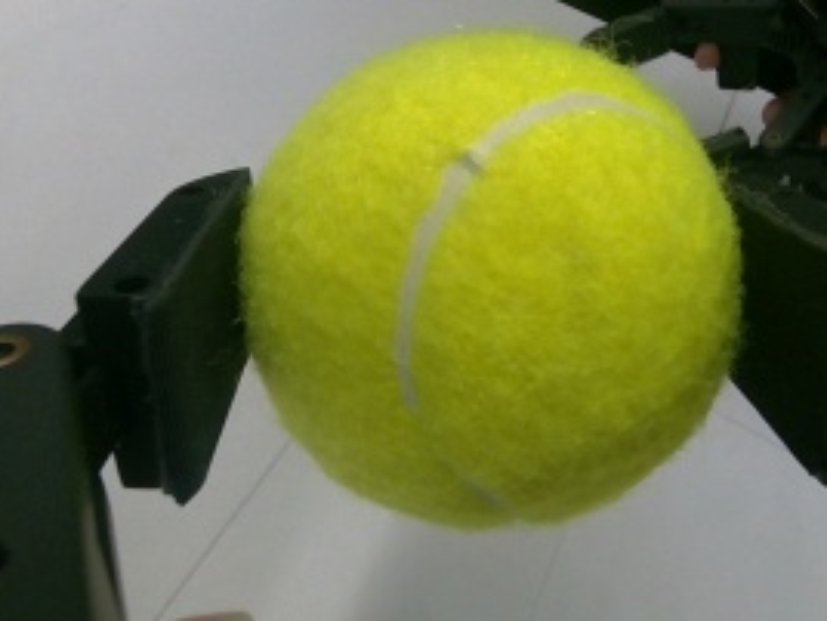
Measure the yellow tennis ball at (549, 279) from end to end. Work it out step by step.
Real span ≈ 6.8 cm
Edges: (242, 279), (739, 279)
Span in the image = 739 - 242 = 497 px
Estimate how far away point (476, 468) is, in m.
0.083
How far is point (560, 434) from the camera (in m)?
0.081
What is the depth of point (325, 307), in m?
0.083
